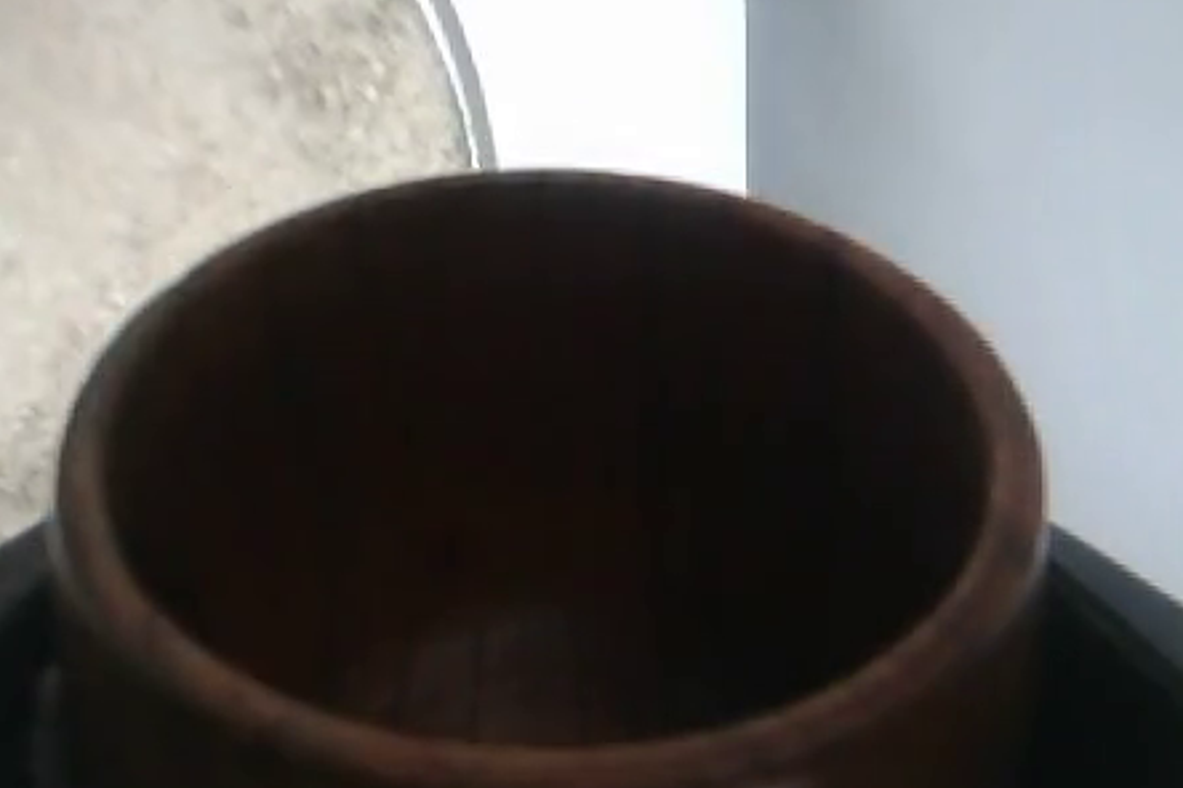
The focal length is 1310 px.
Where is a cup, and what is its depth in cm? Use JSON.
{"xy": [550, 544], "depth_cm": 13.9}
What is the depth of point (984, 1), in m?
0.489
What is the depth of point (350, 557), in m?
0.131
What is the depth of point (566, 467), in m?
0.135
